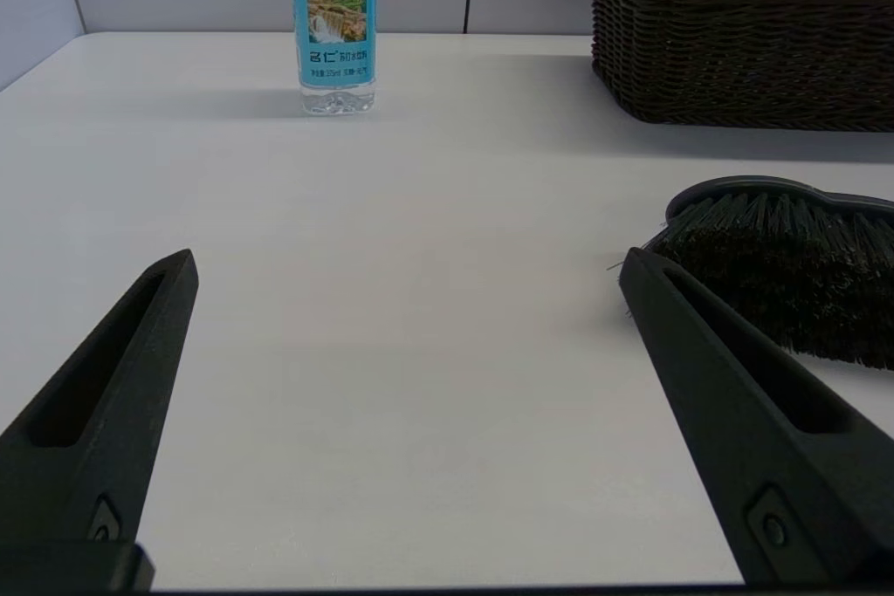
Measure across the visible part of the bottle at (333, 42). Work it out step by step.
Real size ~ 5.5 cm
Edge pixels: (297, 42), (374, 42)
Size in the image = 374 - 297 = 77 px
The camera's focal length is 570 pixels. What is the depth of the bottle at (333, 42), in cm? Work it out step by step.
Depth = focal length * real size / size in the image = 570 * 5.5 / 77 = 40.7 cm
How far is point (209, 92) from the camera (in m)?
0.47
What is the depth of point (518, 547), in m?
0.18
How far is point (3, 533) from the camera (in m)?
0.06
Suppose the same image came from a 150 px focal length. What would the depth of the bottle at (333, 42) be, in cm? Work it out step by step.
Depth = focal length * real size / size in the image = 150 * 5.5 / 77 = 10.7 cm
